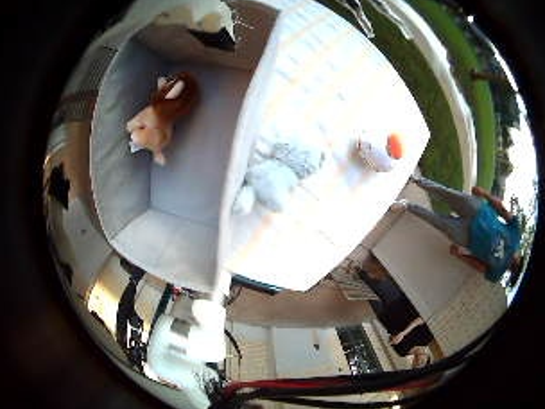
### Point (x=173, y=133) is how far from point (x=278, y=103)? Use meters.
0.212 meters.

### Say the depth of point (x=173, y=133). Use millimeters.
204 millimeters.

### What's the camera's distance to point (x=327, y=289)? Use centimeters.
185.2 centimeters.

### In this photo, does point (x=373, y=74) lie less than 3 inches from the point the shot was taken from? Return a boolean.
False

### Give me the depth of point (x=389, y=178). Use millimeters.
277 millimeters.

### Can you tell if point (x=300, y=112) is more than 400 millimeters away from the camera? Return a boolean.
False

